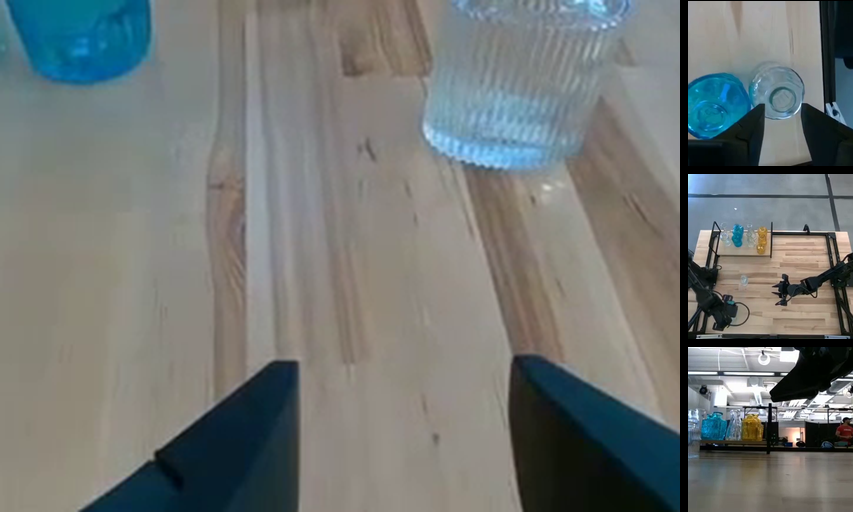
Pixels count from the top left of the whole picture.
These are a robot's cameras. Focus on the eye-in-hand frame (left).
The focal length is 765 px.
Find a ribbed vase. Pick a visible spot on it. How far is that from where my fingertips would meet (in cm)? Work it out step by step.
Where the fingertips would meet: pixel (408, 390), depth: about 10.9 cm
Ribbed vase: pixel (523, 48), depth: about 27.6 cm
Ahead = object depth - fingertip depth = 27.6 - 10.9 = 16.7 cm
Right of the fingertips: about 5.8 cm
Down from the fingertips: about -9.5 cm
Distance = sqrt(ahead^2 + right^2 + down^2) = sqrt(16.7^2 + 5.8^2 + (-9.5)^2) = 20.1 cm
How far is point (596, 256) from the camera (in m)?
0.286
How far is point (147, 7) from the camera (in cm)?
33.6
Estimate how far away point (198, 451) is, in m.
0.075
